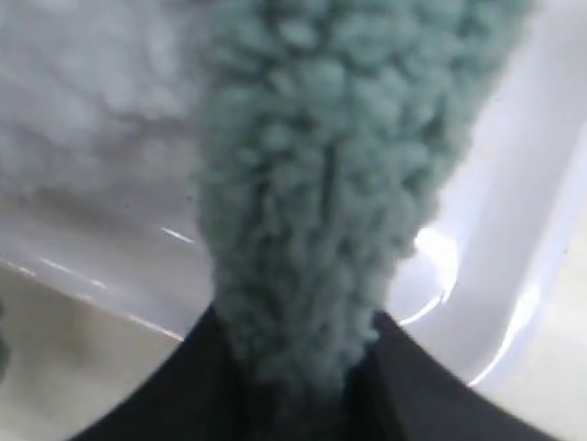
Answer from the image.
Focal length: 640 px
**Question:** How far is the spot at pixel (257, 429) away from the green scarf at pixel (345, 88)? Roughly is fine. Write numbers in words.
**Answer:** Fifty-four millimetres.

**Question:** please estimate depth for the green scarf at pixel (345, 88)
Roughly is fine. Write numbers in words.
**Answer:** Sixty-two millimetres.

**Question:** Next: the spot at pixel (178, 367) or the spot at pixel (154, 209), which is closer to the camera?
**Answer:** The spot at pixel (178, 367).

**Question:** I'd like the distance from the camera to the spot at pixel (152, 262). Roughly is fine. Write numbers in words.
**Answer:** One hundred forty-eight millimetres.

**Question:** How much further from the camera does the spot at pixel (117, 278) appear to be than the spot at pixel (257, 429)? Roughly is fine. Write numbers in words.
**Answer:** Fifty-three millimetres.

**Question:** Tell me how far into the scene the spot at pixel (570, 263) sits, measured from the camera. Roughly is fine. Write numbers in words.
**Answer:** One hundred fifty-nine millimetres.

**Question:** So how far away from us is the spot at pixel (65, 265) in this picture? Roughly is fine. Write numbers in words.
**Answer:** One hundred forty-five millimetres.

